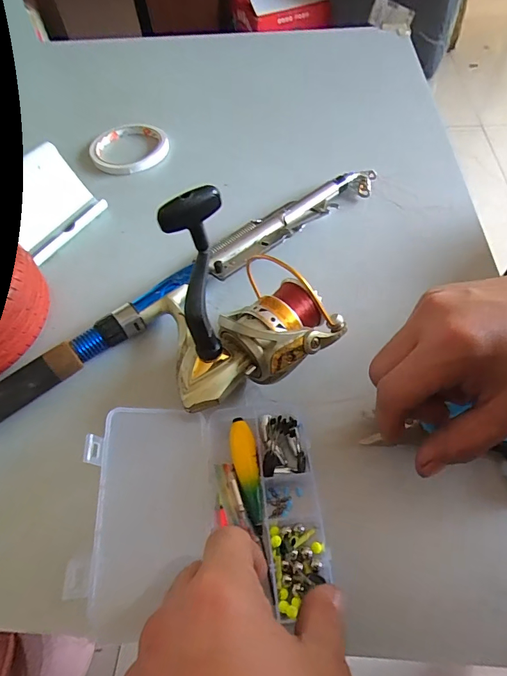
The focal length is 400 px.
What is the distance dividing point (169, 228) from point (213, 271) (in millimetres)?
106

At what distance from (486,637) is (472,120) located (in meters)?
1.33

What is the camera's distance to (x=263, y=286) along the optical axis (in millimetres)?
368

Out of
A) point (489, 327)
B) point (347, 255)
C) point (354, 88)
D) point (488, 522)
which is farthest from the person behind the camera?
point (354, 88)

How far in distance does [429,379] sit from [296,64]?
67.6 cm

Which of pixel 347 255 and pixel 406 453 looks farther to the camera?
pixel 347 255

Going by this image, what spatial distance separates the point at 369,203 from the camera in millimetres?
405

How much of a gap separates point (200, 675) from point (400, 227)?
0.37 meters

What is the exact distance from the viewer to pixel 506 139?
1.17 m

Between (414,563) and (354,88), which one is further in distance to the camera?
(354,88)

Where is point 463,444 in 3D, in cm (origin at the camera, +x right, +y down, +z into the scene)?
(10.9, 5.5, 20.9)

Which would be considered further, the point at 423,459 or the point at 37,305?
the point at 37,305

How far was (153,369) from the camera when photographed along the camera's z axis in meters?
0.32

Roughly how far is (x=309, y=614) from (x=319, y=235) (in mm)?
291

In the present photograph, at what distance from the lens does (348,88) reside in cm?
72.2

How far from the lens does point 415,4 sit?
43.86 inches

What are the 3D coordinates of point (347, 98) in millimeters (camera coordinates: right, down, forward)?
(175, -447, 751)

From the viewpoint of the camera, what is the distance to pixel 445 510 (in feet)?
0.83

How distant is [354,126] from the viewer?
0.82 meters

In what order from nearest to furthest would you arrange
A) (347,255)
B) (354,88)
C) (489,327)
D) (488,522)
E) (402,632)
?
(489,327) < (402,632) < (488,522) < (347,255) < (354,88)

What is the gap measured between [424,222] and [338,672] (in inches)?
14.12

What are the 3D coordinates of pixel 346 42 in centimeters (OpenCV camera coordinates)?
(14.3, -45.7, 62.1)

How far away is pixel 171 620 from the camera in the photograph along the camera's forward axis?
0.14 meters
